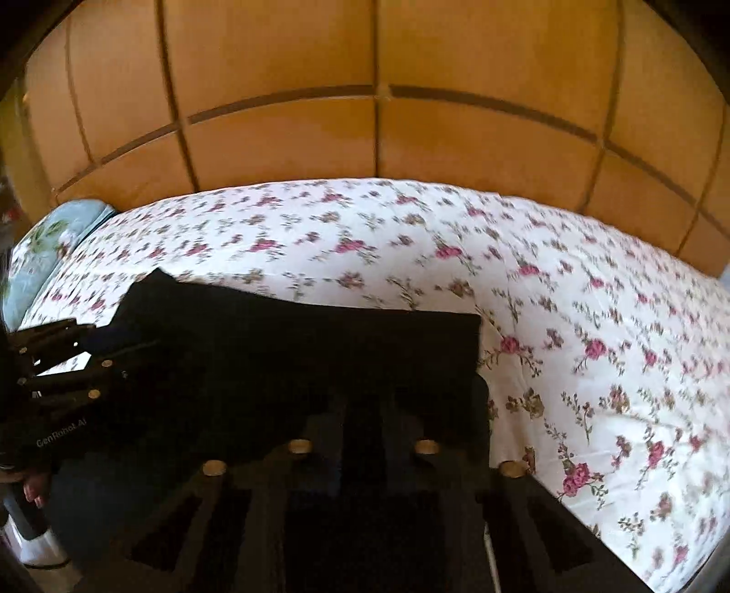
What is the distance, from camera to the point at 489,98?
0.293m

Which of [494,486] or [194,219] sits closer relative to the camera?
[494,486]

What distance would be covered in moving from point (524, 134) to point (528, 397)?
40.1 cm

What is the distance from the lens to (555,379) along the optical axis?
177 mm

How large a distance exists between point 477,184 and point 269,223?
33.5 centimetres

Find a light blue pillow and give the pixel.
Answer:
(49, 241)

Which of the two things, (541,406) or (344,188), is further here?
(344,188)

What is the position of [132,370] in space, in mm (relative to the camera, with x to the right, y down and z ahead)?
(-142, 32, 127)

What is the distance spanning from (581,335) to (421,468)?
9.02 inches

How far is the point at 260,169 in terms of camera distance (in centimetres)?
44.1

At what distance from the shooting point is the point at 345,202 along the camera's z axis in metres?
0.351

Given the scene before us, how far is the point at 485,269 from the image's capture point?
10.05 inches

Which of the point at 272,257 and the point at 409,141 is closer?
the point at 272,257

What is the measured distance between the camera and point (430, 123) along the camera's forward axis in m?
0.346

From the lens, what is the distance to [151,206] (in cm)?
43.9

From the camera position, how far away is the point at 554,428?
152 millimetres

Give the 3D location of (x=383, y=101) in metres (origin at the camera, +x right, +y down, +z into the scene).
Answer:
(0.030, -0.325, 0.330)

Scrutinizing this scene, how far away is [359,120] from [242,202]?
0.730 ft
